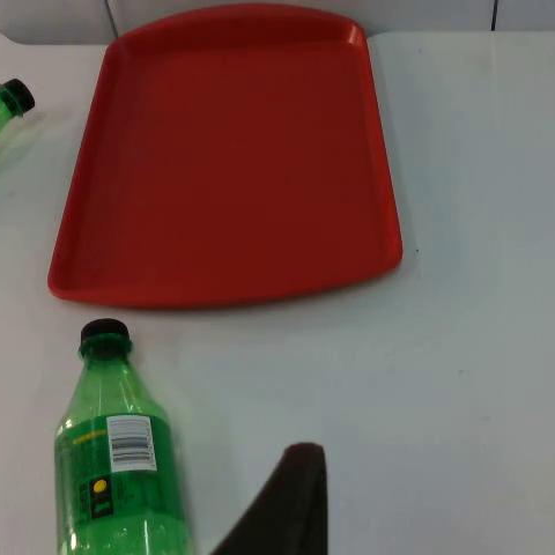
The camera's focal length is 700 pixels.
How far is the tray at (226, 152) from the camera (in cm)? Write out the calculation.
Real span ≈ 26.0 cm
Opposite edges: (74, 175), (383, 136)
Span in pixels = √((383 - 74)² + (175 - 136)²) = 311 px
Depth = focal length × real span / span in pixels = 700 × 26.0 / 311 = 58.5 cm
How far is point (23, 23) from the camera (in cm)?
76.2
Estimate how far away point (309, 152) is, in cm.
61.2
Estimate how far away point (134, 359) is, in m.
0.477
